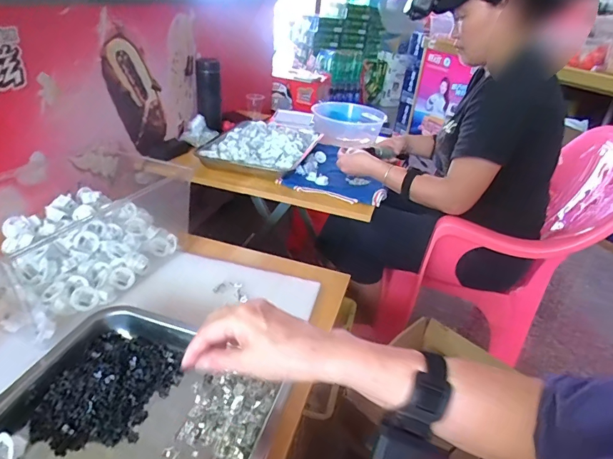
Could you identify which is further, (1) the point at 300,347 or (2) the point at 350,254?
(2) the point at 350,254

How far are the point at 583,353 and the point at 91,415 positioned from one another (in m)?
1.429

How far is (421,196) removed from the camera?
3.126ft

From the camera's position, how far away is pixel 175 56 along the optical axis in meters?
1.117

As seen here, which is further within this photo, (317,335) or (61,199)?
(61,199)

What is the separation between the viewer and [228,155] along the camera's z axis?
105.7 centimetres

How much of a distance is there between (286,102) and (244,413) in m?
1.574

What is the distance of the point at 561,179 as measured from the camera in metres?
1.152

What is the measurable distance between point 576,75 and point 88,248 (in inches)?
71.23

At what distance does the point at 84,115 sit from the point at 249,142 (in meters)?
0.399

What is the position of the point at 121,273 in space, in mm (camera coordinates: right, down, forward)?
(-284, 67, 632)

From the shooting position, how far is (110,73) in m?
0.916

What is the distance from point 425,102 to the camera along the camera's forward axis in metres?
2.530

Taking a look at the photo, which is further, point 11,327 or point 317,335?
point 11,327

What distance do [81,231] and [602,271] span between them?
1.890 m

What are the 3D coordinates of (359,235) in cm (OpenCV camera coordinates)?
(14.4, 1.6, 111.8)

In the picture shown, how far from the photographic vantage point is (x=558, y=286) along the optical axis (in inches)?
63.43

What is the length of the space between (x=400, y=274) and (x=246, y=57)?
1.066 metres

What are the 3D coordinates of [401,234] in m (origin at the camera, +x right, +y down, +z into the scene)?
(0.255, 0.014, 1.101)

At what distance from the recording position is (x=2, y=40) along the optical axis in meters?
0.669

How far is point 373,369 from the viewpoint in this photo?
37.5cm

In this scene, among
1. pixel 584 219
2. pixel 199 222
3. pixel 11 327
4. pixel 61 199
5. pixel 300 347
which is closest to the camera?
pixel 300 347

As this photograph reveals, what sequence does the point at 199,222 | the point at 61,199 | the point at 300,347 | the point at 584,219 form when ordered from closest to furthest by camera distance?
the point at 300,347 < the point at 61,199 < the point at 584,219 < the point at 199,222
